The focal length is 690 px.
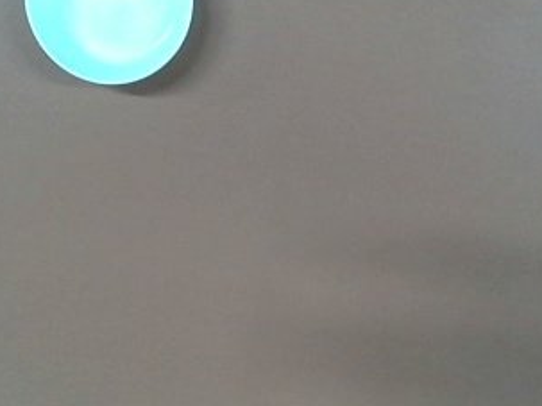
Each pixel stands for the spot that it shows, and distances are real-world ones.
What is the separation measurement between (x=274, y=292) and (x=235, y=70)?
0.596ft

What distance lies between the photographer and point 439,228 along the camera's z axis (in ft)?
1.84

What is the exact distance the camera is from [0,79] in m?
0.54

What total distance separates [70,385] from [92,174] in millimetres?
184

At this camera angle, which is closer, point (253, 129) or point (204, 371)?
point (253, 129)

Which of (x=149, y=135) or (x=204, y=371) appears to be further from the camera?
(x=204, y=371)

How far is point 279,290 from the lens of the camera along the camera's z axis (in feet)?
1.87

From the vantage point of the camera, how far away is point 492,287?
0.57m

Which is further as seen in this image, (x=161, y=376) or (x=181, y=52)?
(x=161, y=376)

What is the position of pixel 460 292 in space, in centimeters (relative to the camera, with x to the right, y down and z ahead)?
(15.5, 7.3, 57.0)

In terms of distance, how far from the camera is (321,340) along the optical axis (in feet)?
1.90

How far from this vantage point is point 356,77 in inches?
21.19

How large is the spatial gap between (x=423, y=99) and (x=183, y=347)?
28.1cm

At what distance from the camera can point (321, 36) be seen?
532 mm

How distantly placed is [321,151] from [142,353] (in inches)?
8.88

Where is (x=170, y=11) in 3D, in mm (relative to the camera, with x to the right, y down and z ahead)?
(-76, -145, 522)

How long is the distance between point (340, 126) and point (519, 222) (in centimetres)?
16.4

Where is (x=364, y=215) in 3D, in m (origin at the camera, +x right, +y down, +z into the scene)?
(0.074, 0.010, 0.558)

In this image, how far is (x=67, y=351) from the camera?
579 millimetres

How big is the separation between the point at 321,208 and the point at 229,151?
0.09 meters

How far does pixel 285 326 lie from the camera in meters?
0.57
